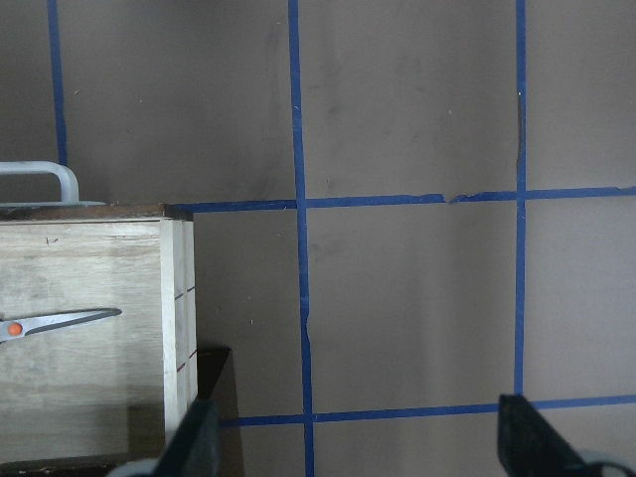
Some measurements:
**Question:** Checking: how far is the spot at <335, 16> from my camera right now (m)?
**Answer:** I'd estimate 0.469 meters.

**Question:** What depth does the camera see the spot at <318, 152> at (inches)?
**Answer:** That's 19.0 inches.

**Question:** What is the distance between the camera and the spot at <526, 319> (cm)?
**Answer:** I'd say 51.0 centimeters.

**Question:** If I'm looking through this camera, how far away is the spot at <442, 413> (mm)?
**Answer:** 518 millimeters from the camera.

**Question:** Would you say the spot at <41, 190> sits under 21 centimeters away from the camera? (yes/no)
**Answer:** no

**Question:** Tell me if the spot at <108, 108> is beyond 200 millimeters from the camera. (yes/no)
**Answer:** yes

